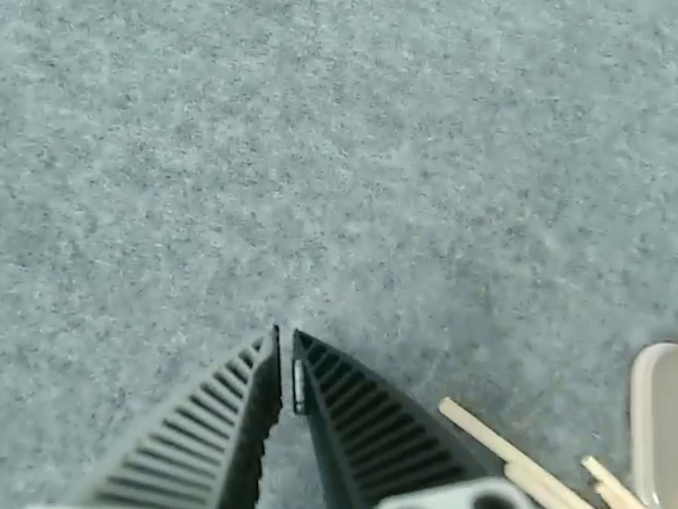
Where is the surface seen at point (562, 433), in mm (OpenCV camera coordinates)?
(75, 60, 182)

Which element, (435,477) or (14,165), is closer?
(435,477)

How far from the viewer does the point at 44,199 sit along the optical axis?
0.547 ft

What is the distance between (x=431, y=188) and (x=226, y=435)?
0.411 ft

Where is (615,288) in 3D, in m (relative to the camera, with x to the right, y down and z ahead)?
(0.101, 0.012, 0.199)

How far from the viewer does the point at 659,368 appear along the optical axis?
0.620 feet

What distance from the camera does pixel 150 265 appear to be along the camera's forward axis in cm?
16.8

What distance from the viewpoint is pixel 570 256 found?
0.199 metres

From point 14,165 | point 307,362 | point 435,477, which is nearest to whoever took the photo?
point 435,477

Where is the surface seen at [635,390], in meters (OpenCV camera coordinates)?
(0.103, 0.047, 0.189)

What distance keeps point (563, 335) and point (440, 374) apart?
0.157ft

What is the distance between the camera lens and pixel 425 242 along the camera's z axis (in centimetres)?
18.9

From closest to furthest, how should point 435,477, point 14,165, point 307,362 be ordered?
1. point 435,477
2. point 307,362
3. point 14,165

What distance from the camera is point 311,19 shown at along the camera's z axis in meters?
0.201

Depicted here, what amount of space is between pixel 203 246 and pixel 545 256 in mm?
120

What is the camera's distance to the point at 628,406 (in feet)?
0.622

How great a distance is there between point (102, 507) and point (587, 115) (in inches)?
8.28

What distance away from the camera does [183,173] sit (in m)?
0.177

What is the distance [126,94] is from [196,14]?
0.040 m

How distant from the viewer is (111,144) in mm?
174

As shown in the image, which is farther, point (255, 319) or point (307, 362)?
point (255, 319)

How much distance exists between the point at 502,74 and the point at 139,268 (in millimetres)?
152
